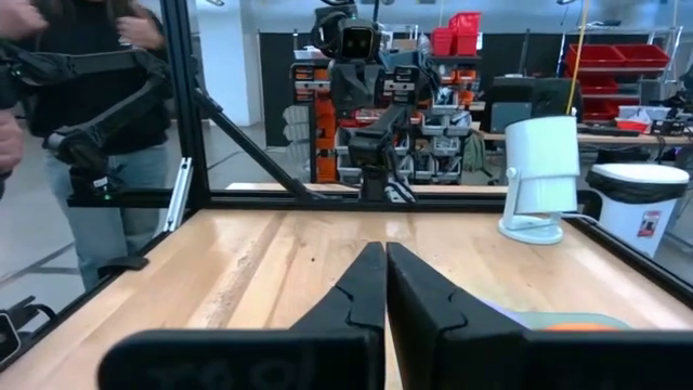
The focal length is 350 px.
measured depth of the spot at (473, 178) (inches) = 101.5
depth of the spot at (521, 102) (inches) = 84.2
more remote of the spot at (414, 289) and the spot at (291, 22) = spot at (291, 22)
the spot at (301, 249) range from camera (inches) = 21.7
distance camera to the spot at (471, 192) (inches) = 30.1
